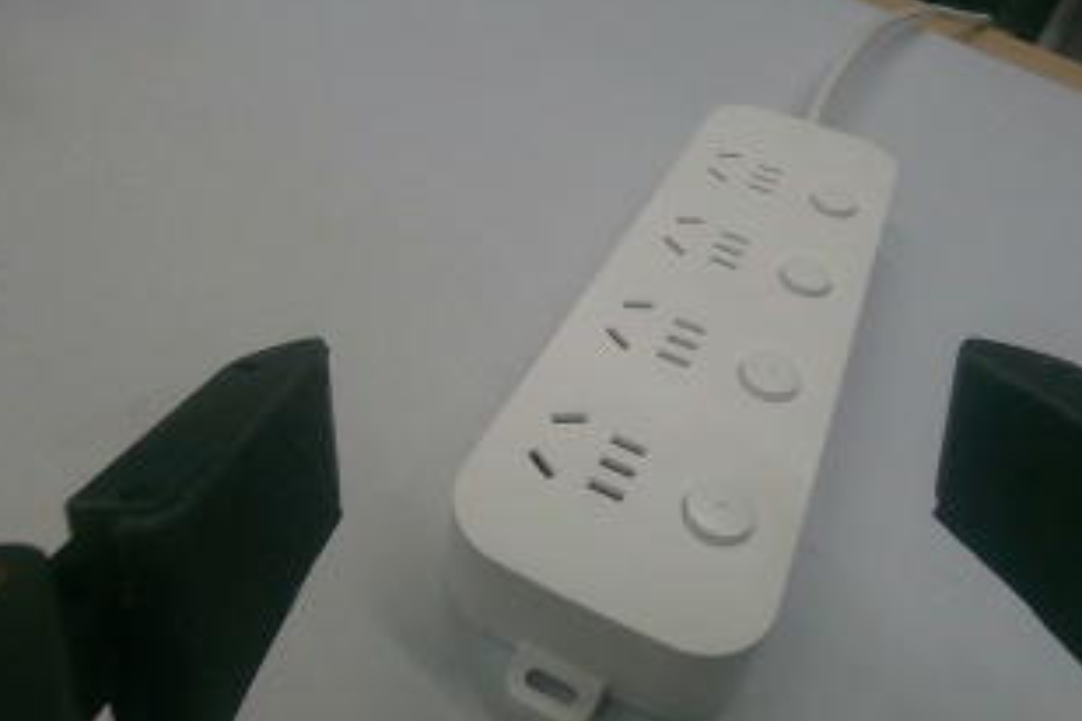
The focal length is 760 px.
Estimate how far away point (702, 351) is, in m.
0.184
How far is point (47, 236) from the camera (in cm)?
23.3
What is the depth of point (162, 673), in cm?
6.3
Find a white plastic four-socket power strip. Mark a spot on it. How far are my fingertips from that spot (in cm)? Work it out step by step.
Where the fingertips would meet: pixel (612, 373), depth ≈ 11.2 cm
White plastic four-socket power strip: pixel (684, 411), depth ≈ 17.0 cm
Forward = object depth - fingertip depth = 17.0 - 11.2 = 5.8 cm
Right of the fingertips ≈ 2.1 cm
Down from the fingertips ≈ 1.2 cm
Total distance = √(forward² + right² + down²) = √(5.8² + 2.1² + 1.2²) = 6.3 cm
